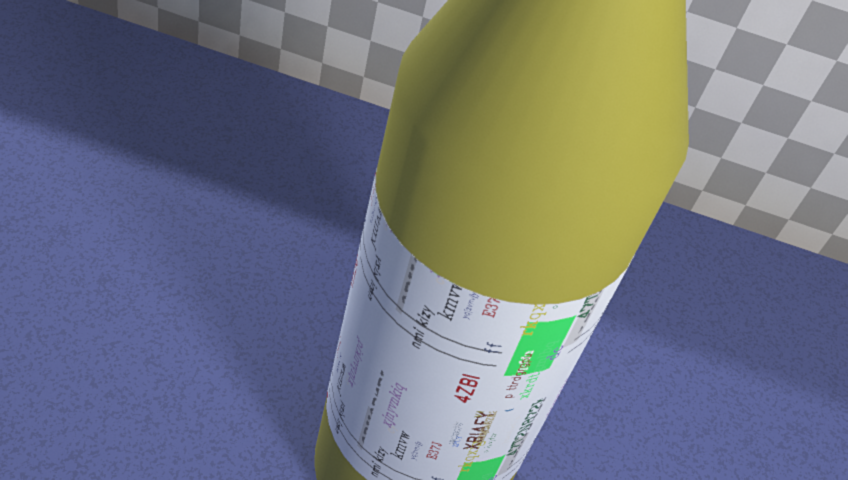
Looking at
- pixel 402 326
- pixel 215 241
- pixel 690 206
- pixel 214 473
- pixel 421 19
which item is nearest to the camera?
pixel 402 326

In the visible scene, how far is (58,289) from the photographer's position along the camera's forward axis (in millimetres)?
398

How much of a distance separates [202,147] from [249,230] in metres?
0.059

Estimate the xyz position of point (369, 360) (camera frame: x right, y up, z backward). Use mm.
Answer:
(-16, -36, -286)

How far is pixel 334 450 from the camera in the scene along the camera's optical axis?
0.334 meters

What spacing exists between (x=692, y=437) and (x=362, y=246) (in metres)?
0.207

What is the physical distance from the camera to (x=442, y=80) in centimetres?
21.9

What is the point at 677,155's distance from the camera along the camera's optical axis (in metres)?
0.229

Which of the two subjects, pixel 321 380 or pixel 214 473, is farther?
pixel 321 380

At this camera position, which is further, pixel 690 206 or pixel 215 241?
pixel 690 206

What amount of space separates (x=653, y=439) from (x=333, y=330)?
14.5 centimetres

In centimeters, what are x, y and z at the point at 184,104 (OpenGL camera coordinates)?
(-12.3, 7.0, -49.0)

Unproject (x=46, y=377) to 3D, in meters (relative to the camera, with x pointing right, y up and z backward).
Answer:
(-0.147, -0.053, -0.370)

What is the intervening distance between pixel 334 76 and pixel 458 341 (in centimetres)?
32.6

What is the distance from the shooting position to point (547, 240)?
225 millimetres

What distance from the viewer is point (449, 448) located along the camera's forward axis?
0.294m

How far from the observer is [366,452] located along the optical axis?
0.313 metres

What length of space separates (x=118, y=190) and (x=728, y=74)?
1.003 ft

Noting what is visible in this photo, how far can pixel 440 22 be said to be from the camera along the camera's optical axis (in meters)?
0.226

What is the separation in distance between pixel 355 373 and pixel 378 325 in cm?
3.1

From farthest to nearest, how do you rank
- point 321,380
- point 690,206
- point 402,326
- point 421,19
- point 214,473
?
point 690,206, point 421,19, point 321,380, point 214,473, point 402,326

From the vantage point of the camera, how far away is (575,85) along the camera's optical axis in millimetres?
205
